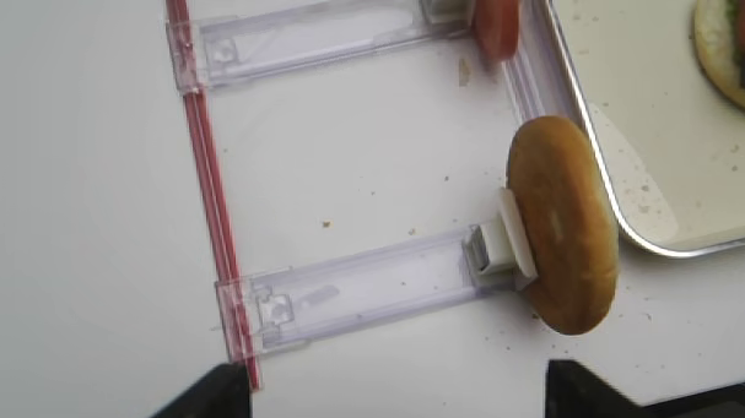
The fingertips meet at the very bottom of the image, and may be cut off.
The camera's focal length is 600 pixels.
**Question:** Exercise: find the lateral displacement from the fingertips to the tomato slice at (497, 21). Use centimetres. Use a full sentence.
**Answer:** For the fingers to line up with the tomato slice at (497, 21), the hand should shift 4.7 centimetres to the right.

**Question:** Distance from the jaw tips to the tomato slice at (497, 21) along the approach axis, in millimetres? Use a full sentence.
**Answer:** The forward offset of the tomato slice at (497, 21) from the gripper's fingertips along the gripper's axis is 187 millimetres.

